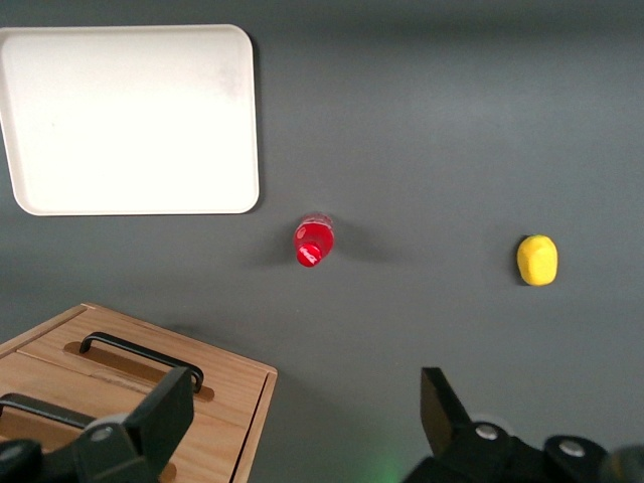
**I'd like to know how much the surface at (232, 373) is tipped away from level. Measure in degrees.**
89

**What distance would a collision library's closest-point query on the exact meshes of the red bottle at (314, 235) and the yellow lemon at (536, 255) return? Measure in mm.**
295

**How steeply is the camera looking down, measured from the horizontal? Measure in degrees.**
78

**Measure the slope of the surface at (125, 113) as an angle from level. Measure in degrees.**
0

